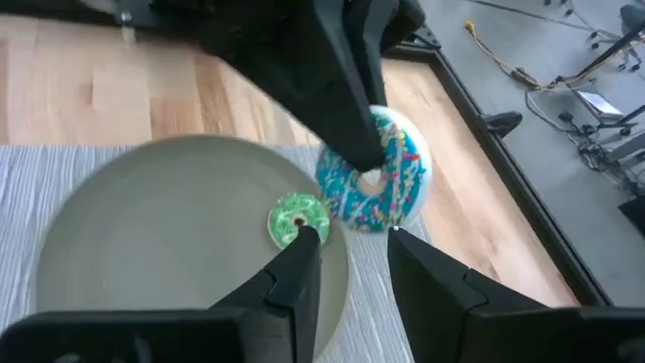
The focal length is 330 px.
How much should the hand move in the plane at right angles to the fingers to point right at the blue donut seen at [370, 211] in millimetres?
7 to the right, 3 up
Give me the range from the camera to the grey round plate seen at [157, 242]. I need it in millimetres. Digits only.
229
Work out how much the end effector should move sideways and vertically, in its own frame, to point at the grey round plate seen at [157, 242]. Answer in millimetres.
128 to the left, 64 down
